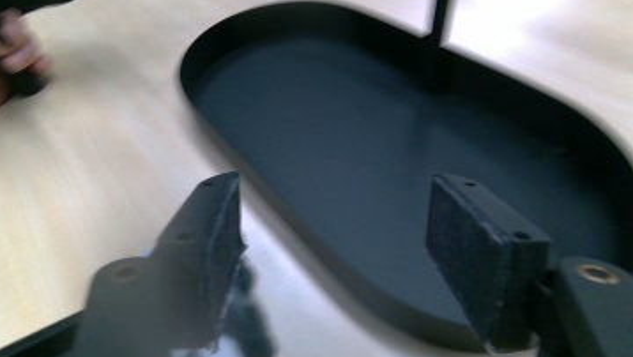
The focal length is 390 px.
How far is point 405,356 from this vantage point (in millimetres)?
160

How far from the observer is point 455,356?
0.159m

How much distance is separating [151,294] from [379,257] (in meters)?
0.142

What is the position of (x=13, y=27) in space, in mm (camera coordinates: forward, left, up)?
(272, 224, 112)

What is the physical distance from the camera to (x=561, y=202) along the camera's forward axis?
8.00 inches

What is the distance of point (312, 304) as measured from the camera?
0.178 meters

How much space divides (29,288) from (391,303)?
18.3 centimetres

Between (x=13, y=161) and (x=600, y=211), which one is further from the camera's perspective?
(x=13, y=161)

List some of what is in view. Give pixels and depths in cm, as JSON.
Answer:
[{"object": "toy", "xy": [248, 327], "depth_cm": 17.3}]

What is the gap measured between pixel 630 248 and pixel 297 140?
176 mm

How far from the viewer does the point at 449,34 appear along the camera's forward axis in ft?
1.075

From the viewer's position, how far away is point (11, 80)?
294 mm

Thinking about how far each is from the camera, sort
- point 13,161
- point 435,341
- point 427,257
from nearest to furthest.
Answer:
point 435,341 → point 427,257 → point 13,161

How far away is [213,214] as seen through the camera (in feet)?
0.267

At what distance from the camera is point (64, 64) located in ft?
1.105

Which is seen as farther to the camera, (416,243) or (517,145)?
(517,145)

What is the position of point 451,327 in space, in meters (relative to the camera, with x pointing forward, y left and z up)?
(0.140, -0.049, -0.054)

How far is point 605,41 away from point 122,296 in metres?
0.374
